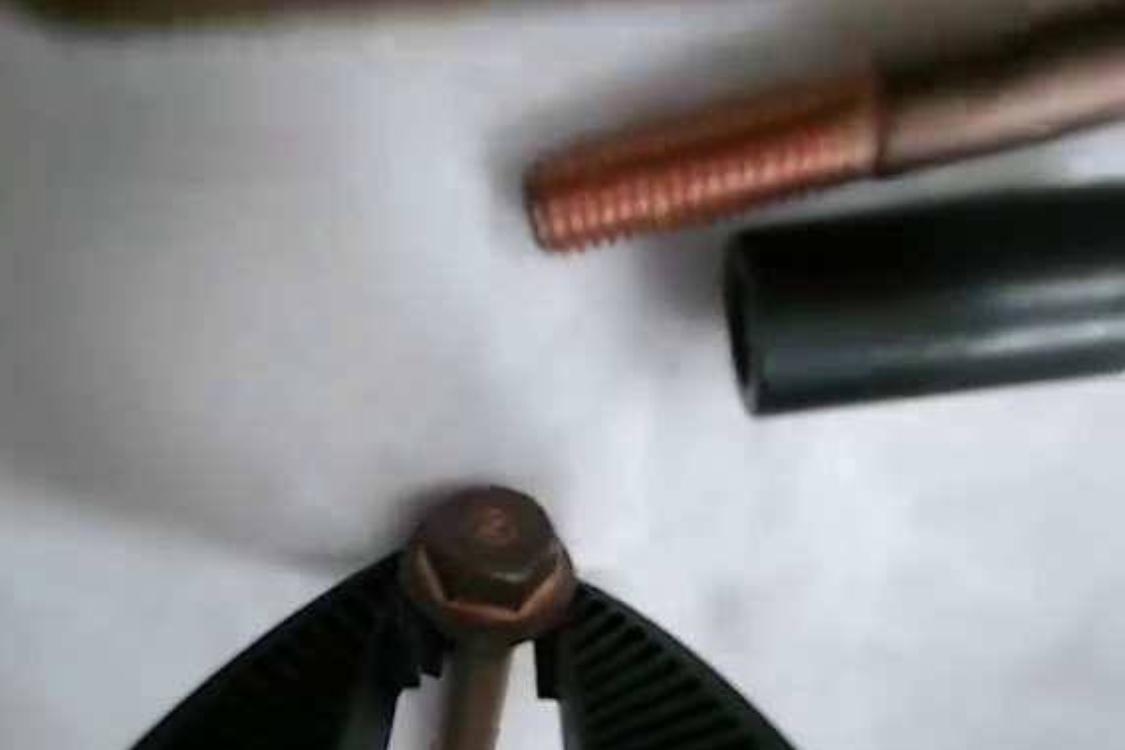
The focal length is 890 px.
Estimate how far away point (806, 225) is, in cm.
8.6
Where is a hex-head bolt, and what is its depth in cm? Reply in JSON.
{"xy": [487, 558], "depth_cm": 10.8}
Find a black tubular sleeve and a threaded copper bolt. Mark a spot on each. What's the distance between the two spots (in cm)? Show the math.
Black tubular sleeve: pixel (927, 294), depth ≈ 8.1 cm
Threaded copper bolt: pixel (709, 165), depth ≈ 8.2 cm
Offset in the image plane ≈ 2.3 cm
Depth offset = 8.2 − 8.1 = 0.1 cm
Straight-line distance = √(offset in the image plane² + depth offset²) = √(2.3² + 0.1²) = 2.3 cm
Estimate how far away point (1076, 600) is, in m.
0.125
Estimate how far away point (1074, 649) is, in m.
0.130
